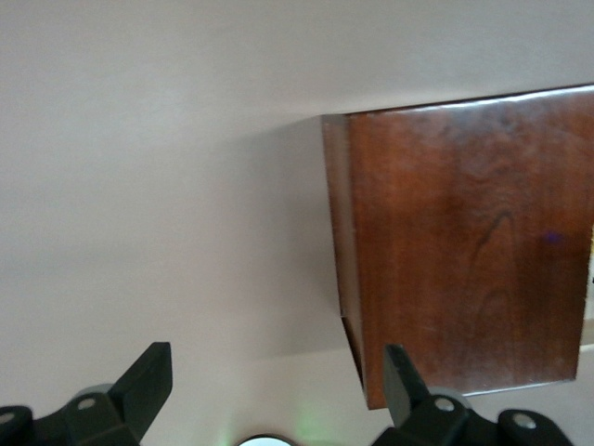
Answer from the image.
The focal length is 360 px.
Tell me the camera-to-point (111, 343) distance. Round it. 64 cm.
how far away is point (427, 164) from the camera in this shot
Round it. 35 cm.
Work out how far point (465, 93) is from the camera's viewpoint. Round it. 54 cm.
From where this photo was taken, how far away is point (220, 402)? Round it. 68 cm.
